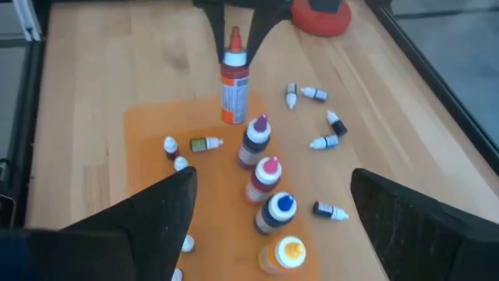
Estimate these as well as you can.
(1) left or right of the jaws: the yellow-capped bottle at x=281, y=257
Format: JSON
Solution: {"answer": "right"}
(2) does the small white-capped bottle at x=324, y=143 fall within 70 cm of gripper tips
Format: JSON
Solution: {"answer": true}
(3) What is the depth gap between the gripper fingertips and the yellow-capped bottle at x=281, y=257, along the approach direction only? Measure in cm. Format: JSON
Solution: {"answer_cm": 9.0}
